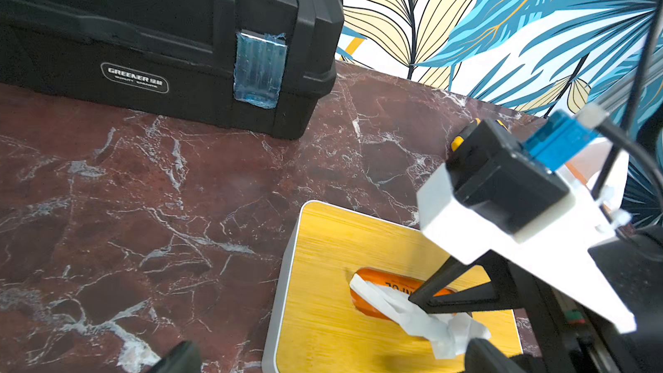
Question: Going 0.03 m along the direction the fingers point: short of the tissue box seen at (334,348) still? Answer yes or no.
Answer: Yes.

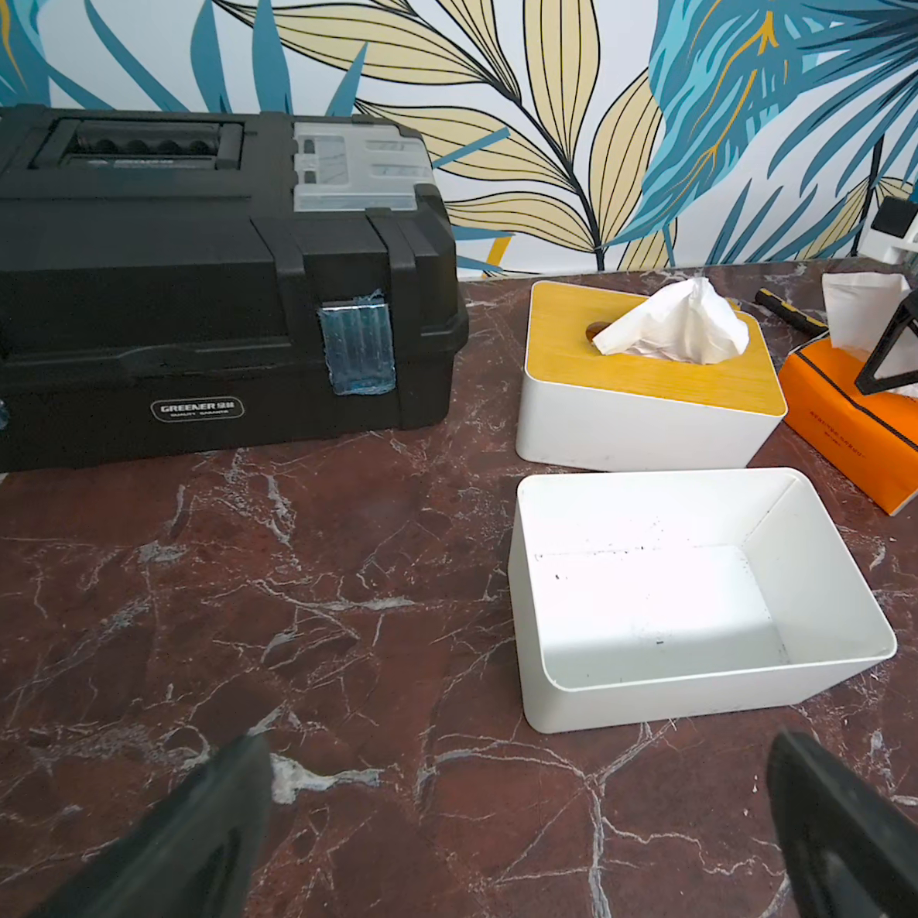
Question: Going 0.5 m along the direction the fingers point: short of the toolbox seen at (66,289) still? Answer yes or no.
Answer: No.

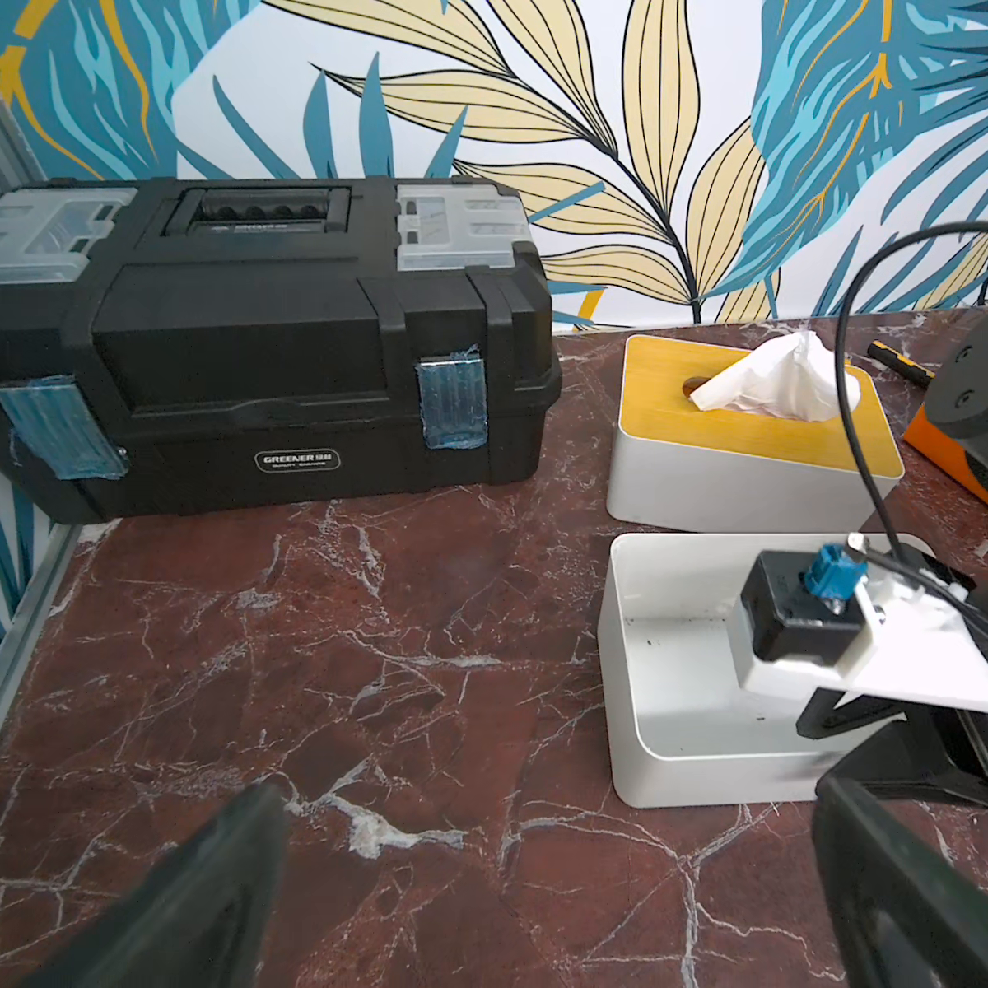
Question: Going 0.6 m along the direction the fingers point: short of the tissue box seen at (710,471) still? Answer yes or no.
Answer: No.

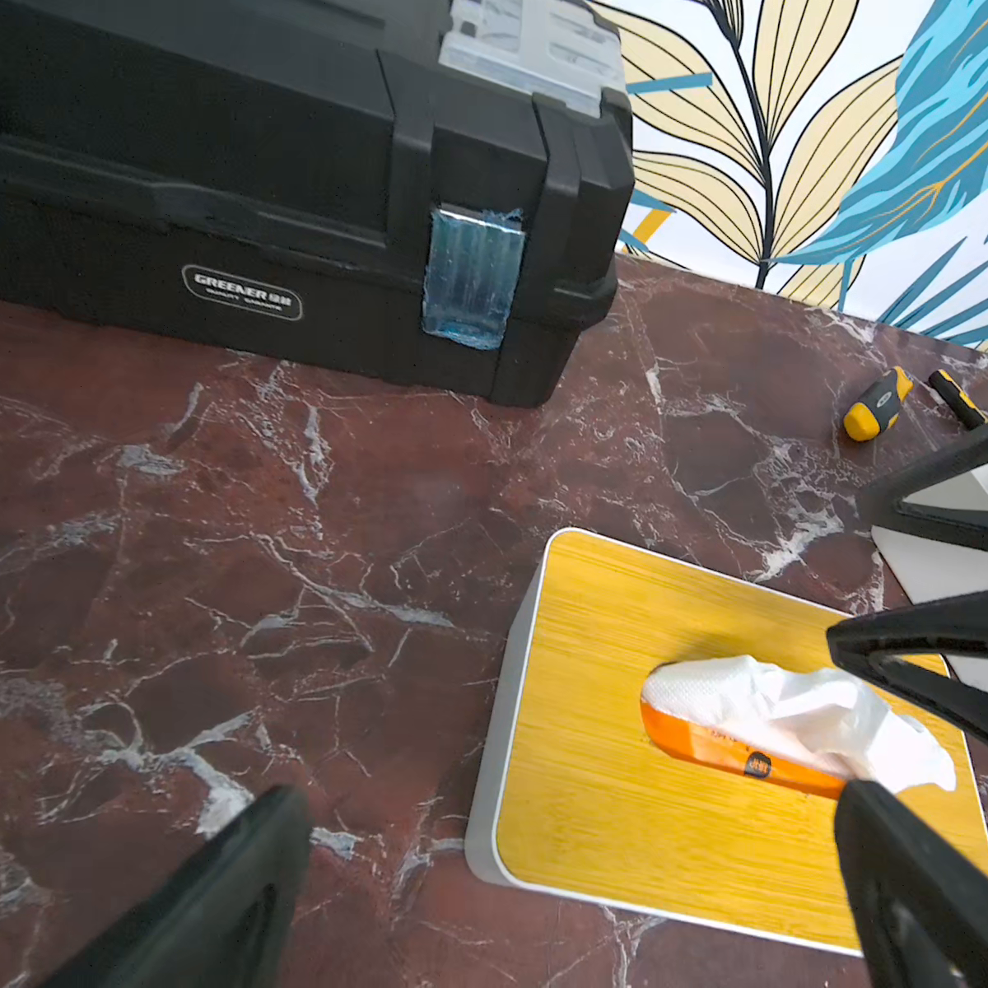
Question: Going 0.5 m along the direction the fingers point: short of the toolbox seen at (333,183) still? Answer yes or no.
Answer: No.

